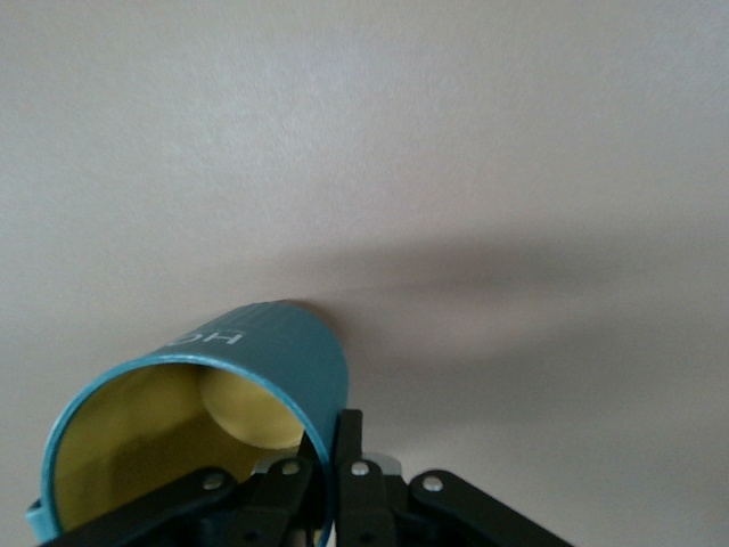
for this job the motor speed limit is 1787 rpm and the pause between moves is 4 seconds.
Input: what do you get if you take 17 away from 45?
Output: 45 minus 17 is 28.
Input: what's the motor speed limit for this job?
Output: the motor speed limit is 1787 rpm.
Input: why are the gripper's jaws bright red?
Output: they aren't red, the gripper's jaws are black.
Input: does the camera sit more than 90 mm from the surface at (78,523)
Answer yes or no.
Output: Yes
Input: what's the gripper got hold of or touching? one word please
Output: cup
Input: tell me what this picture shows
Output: a black gripper is at the rim of a blue cup with a yellow inside, against a plain pale grey surface with a soft shadow on it.
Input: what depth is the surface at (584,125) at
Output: Maybe 214 mm.
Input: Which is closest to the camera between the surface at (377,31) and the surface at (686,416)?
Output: The surface at (377,31) is closest.
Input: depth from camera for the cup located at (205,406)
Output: About 205 mm from the camera.
